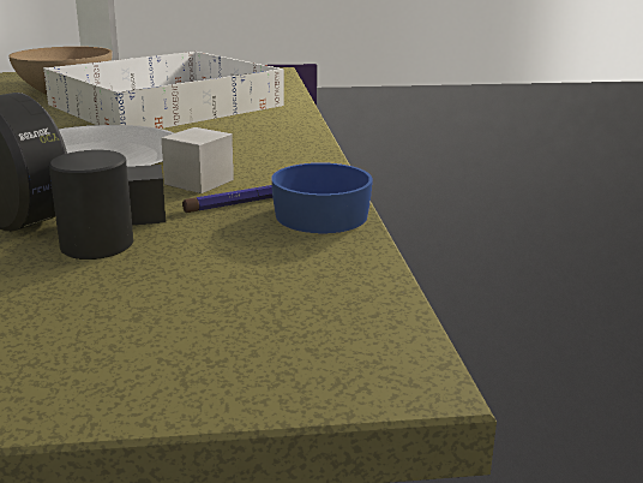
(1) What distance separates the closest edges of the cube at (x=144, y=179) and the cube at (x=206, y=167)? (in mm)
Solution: 34 mm
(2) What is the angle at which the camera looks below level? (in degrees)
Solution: 24°
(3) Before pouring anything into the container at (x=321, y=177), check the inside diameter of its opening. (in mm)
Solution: 63 mm
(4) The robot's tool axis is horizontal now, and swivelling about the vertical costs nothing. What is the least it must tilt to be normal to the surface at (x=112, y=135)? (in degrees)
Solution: 65°
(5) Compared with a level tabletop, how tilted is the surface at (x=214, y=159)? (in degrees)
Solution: 90°
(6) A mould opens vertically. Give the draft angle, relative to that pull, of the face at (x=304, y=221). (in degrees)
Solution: 7°
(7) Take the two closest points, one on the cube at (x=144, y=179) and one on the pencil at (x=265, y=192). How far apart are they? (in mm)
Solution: 12 mm
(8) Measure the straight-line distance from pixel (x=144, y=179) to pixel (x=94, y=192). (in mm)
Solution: 57 mm
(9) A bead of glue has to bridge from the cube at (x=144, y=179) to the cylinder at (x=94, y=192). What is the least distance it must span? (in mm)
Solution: 8 mm
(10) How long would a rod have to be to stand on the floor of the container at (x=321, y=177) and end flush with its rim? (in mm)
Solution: 24 mm
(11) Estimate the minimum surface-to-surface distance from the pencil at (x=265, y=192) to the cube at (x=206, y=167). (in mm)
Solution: 26 mm
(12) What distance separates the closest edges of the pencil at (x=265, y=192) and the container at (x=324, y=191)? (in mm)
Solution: 11 mm
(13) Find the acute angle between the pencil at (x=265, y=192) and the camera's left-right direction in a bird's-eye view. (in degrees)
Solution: 29°
